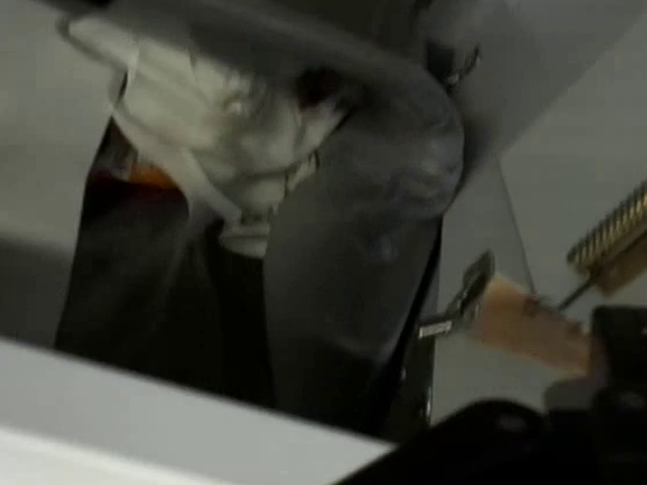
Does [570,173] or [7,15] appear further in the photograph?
[7,15]

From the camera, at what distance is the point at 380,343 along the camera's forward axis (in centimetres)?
58.9

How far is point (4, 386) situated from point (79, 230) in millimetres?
532

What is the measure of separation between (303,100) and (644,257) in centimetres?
51.2

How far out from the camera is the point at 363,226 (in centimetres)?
56.9

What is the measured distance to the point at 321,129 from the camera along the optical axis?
2.501 feet

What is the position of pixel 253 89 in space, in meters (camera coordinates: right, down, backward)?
(-0.053, -0.123, -0.717)

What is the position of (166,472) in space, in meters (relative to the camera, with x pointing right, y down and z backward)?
(-0.044, 0.067, -0.255)

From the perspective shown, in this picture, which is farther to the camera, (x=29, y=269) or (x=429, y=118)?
(x=29, y=269)

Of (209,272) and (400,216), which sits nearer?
(400,216)

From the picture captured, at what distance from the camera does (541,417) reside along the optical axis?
0.121 m

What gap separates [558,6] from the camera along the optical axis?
0.643 m

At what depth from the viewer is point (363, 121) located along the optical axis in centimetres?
71.1

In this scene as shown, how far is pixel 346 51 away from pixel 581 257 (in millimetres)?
250

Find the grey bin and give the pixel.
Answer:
[279,27]

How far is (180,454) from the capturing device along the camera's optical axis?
10.31 inches

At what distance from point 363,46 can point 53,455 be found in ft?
1.089

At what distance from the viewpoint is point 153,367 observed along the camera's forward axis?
29.04 inches
